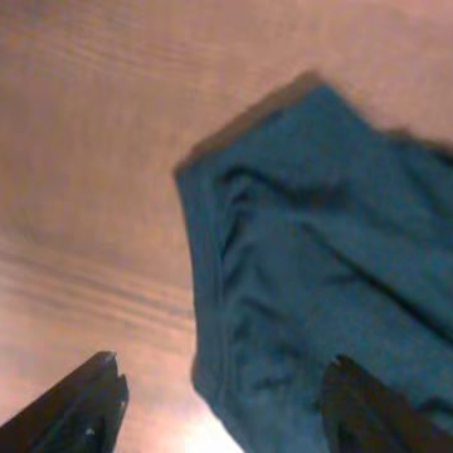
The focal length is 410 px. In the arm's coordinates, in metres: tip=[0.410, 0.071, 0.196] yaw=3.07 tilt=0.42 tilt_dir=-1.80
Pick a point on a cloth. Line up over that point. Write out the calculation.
Cloth: pixel (355, 264)
Spot straight below the gripper: (204, 268)
Gap right in the picture ≈ 0.113 m
Gap up in the picture ≈ 0.002 m
Picture right, in the arm's axes = (cos(yaw), sin(yaw)) = (cos(3.07), sin(3.07)) = (-0.997, 0.072)
Picture up, in the arm's axes = (-sin(yaw), cos(yaw)) = (-0.072, -0.997)
Move = gap right × picture right + gap up × picture up = 0.113 × (-0.997, 0.072) + 0.002 × (-0.072, -0.997) = (-0.113, 0.006) m
Target = tip + move = (0.410, 0.071) + (-0.113, 0.006) = (0.297, 0.077) m
Length of the move = √((-0.113)² + 0.006²) = 0.113 m
Lined up to begin with (within 0.02 m)? 0.113 ≥ 0.02, so no
